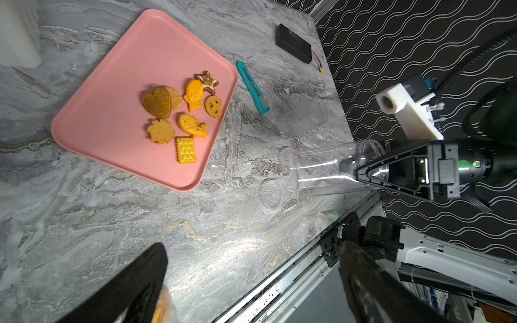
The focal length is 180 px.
Q: Want to know: the teal utility knife seen at (x=262, y=105) or the pink tray seen at (x=101, y=122), nearer the gripper tips? Reply in plain English.
A: Of the teal utility knife seen at (x=262, y=105) and the pink tray seen at (x=101, y=122), the one closer to the gripper's fingertips is the pink tray.
